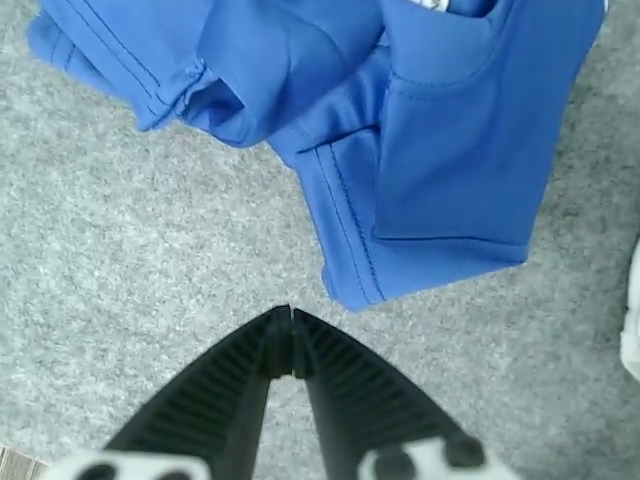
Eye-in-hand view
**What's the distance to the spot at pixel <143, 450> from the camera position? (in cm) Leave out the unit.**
7.8

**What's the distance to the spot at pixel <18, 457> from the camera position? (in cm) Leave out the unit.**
25.7

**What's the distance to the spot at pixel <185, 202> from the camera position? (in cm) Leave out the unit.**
21.5

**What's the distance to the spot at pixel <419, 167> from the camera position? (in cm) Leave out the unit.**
15.1

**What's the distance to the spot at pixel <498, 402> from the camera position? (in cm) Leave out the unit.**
22.8

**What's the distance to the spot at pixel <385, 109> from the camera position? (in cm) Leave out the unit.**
14.0

